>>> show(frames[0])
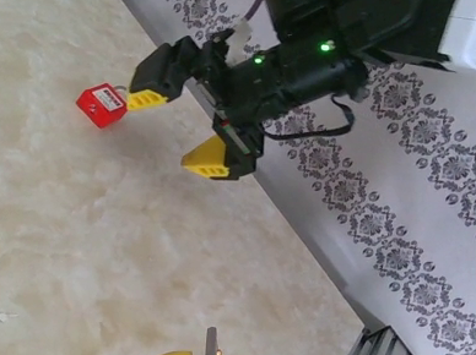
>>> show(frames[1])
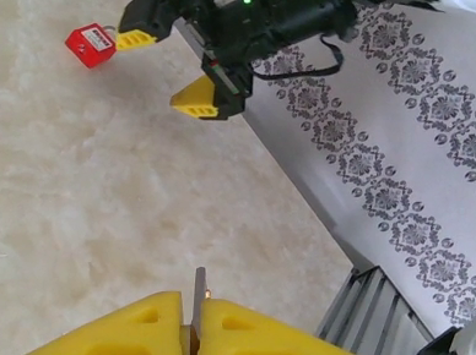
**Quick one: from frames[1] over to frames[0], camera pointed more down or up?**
up

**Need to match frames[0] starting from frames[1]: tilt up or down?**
up

